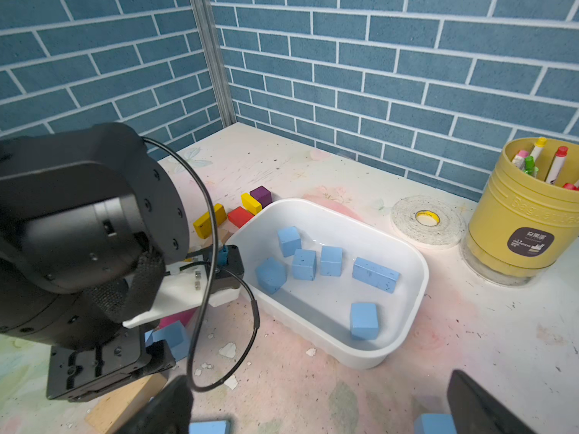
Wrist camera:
If the photo were rotated 90 degrees clockwise, which would be further left: the blue cube at (x=364, y=318) or the tape roll?
=> The blue cube
Using a heat-style depth colormap where near is light and far is dark, would the blue cube at (x=364, y=318) or the tape roll be the darker patch? Answer the blue cube at (x=364, y=318) or the tape roll.
=> The tape roll
With scissors working down from the picture's top, which of the tape roll or the blue cube at (x=364, y=318) do they reach first?
=> The tape roll
Which direction, left or right, would you tug the tape roll to get it nearer the middle of the image?
=> Left
Which side of the tape roll do I nudge, left or right, so it ends up closer to the middle of the image?
=> Right
In a camera coordinate system whose z axis points into the scene, would the blue cube at (x=364, y=318) sit at a lower z than the tape roll?
=> Yes
